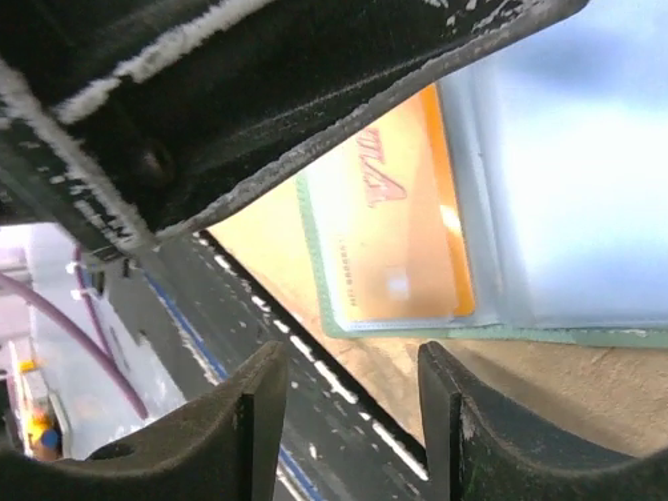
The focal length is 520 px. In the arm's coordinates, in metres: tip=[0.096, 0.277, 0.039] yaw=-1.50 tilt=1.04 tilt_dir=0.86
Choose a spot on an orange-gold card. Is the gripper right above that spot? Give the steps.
Orange-gold card: at (381, 191)
Going straight down, the gripper lands at: (403, 338)
Offset right in the image: about -0.011 m
Offset up in the image: about 0.044 m
Image right, in the arm's axes = (cos(yaw), sin(yaw)) = (cos(-1.50), sin(-1.50)) = (0.071, -0.997)
Image up, in the arm's axes = (-sin(yaw), cos(yaw)) = (0.997, 0.071)
Move = offset right * image right + offset up * image up = -0.011 * (0.071, -0.997) + 0.044 * (0.997, 0.071) = (0.043, 0.014) m
New position = tip + move = (0.096, 0.277) + (0.043, 0.014) = (0.139, 0.291) m
Distance to move = sqrt(0.043^2 + 0.014^2) = 0.045 m
Lined up (within 0.02 m)? 0.045 >= 0.02, so no
